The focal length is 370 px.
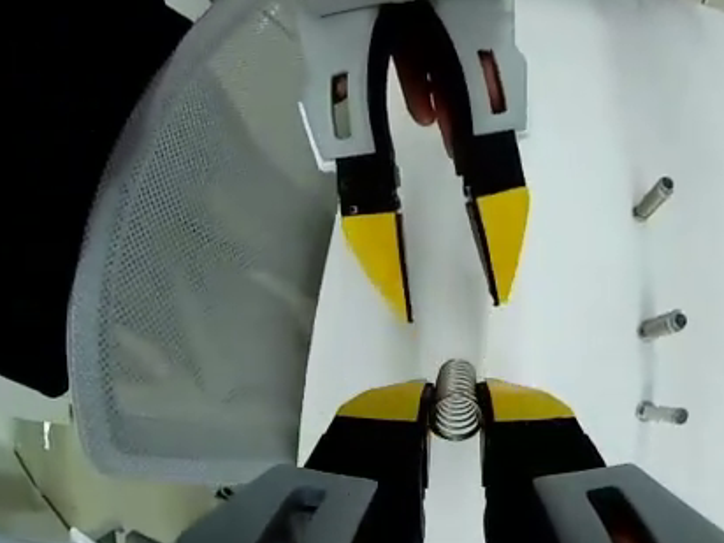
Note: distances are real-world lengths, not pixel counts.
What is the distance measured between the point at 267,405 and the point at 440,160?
0.859ft

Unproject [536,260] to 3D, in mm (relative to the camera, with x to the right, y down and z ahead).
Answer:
(136, -6, 269)

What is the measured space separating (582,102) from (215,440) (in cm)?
44.0

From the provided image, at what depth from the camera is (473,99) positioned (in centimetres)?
12.1

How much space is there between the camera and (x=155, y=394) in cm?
22.7

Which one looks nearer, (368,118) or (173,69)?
(368,118)

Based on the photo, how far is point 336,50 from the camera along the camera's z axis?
0.123 metres

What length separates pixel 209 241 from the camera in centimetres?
31.6

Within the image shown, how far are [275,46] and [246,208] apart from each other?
159 millimetres

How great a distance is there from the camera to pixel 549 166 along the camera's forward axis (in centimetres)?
28.6

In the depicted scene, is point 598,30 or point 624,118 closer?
point 624,118

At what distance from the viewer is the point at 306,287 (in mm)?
435

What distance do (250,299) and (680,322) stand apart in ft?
1.196

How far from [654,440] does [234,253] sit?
0.397 metres

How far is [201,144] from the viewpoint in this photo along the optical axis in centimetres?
28.5

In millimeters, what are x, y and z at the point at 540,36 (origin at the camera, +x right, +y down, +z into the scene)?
(195, -273, 331)

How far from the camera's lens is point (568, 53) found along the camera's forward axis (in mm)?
314

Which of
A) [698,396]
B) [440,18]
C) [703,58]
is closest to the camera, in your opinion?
[440,18]

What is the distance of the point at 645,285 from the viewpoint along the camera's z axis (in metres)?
0.235

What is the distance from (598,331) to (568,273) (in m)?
0.053

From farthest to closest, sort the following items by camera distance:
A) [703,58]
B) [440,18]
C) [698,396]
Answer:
[703,58] > [698,396] > [440,18]

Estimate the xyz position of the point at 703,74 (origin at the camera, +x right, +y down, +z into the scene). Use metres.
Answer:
(0.402, -0.232, 0.258)

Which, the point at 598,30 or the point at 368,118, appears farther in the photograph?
the point at 598,30
